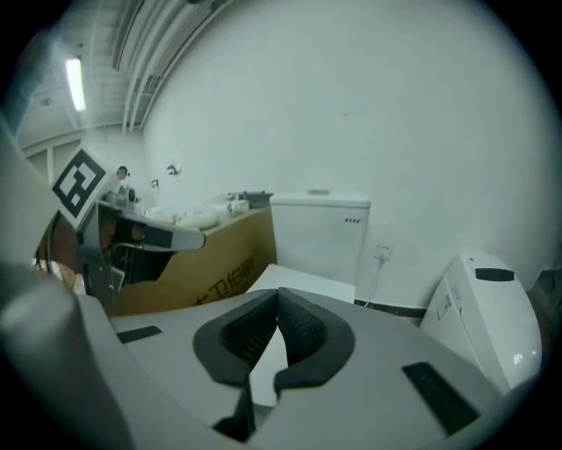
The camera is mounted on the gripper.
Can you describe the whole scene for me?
This is a wide-angle view of an indoor room with a plain pale wall and pipes along the ceiling. A white box-shaped appliance stands by the wall next to a large brown panel with writing on it, and a white bin-like object is on the right. Dark gripper fingers are in the foreground, with a patterned marker on the left.
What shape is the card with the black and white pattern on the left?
It is a square, tilted so that it looks like a diamond.
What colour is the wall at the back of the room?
White, with a slightly greenish tint
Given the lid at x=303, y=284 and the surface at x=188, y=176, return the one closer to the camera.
The lid at x=303, y=284
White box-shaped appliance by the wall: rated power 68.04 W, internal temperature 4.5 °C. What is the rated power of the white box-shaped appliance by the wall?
68.04 W
